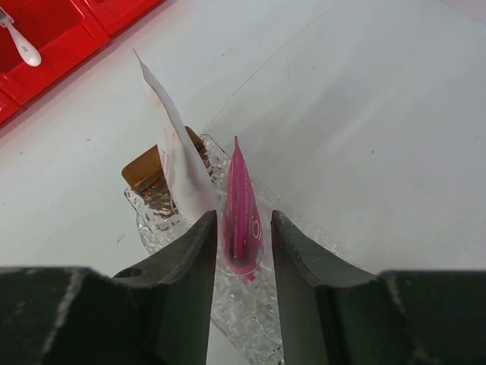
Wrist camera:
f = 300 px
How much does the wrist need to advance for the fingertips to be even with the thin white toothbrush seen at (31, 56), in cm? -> 19.7
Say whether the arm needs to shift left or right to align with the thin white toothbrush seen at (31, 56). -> left
